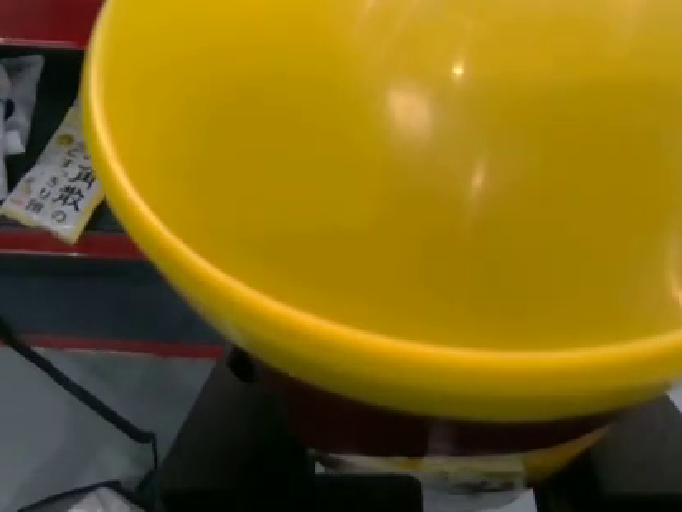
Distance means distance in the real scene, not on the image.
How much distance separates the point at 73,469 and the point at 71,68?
735 millimetres

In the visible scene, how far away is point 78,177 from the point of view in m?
0.784

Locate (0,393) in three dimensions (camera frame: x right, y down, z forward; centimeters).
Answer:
(-68.8, 27.9, 113.8)

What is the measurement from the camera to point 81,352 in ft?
3.941

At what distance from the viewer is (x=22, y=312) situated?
1.150m

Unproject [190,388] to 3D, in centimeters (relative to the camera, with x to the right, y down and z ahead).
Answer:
(-32.0, 28.4, 118.2)

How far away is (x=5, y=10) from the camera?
0.399m

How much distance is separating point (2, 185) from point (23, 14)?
471mm

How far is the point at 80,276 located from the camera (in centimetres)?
117.1

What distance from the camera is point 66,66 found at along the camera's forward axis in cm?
89.1

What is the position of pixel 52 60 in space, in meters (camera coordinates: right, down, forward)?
(-0.463, -0.315, 0.883)

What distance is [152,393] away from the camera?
1178mm

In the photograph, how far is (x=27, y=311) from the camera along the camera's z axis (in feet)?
3.775

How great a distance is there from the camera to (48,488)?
1.060m

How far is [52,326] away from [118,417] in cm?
23.7
